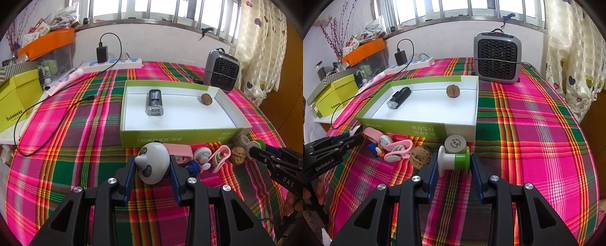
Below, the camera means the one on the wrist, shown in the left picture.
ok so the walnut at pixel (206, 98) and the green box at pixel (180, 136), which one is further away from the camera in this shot the walnut
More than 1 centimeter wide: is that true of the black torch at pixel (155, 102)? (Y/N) Y
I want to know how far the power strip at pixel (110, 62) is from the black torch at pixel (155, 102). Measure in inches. About 11.8 inches, straight-line.
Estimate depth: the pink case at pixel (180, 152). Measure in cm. It's about 13.7 centimeters away.
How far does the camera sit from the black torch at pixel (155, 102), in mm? 200 millimeters.
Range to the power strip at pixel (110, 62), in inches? 14.3 inches, roughly.
